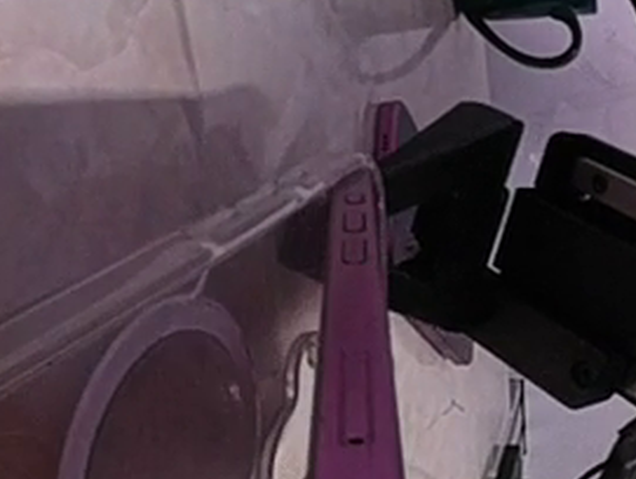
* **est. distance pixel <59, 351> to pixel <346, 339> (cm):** 4
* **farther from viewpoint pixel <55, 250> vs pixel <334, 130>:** pixel <334, 130>
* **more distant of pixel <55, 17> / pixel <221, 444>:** pixel <221, 444>
